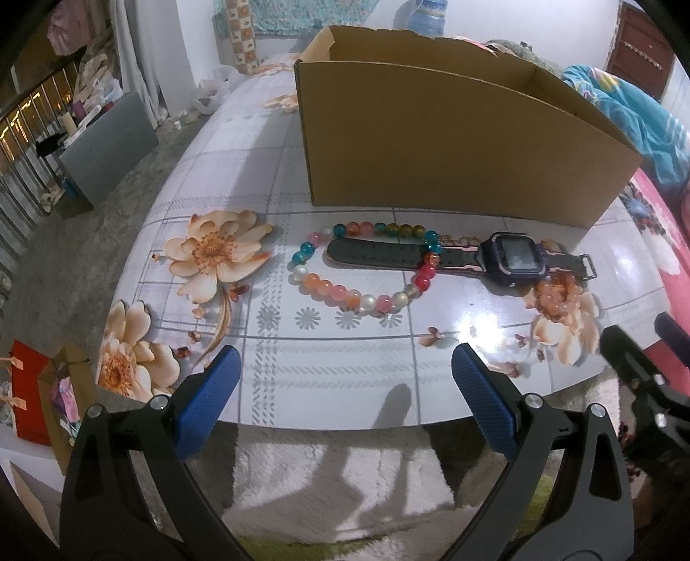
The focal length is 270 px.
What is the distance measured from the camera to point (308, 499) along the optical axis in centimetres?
12.0

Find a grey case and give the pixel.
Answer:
(108, 143)

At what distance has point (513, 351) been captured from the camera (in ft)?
0.462

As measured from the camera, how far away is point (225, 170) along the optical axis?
224 mm

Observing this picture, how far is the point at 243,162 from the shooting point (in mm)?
230

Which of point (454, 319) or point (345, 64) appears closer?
point (345, 64)

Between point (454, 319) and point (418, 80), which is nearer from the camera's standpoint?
point (418, 80)

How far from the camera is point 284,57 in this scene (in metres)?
0.475

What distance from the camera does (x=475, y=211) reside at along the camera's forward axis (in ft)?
0.640

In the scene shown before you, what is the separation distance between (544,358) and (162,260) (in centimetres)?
28.8

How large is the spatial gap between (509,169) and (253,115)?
30.3cm

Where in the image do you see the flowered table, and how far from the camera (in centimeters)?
[345, 358], 14.3 centimeters

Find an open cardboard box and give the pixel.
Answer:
(453,151)

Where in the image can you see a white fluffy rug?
(324, 475)

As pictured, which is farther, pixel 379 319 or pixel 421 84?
pixel 379 319

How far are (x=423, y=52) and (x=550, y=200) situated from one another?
0.232m

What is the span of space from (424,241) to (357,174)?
0.213 ft

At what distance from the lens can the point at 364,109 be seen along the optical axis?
125 millimetres

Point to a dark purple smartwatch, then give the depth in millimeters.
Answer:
[513,259], 157 millimeters

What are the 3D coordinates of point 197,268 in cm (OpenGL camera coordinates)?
(-10.6, 0.5, -16.7)

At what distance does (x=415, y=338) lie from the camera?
5.84 inches

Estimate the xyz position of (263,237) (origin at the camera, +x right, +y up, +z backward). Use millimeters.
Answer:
(-60, 27, -184)

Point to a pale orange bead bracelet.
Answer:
[556,298]
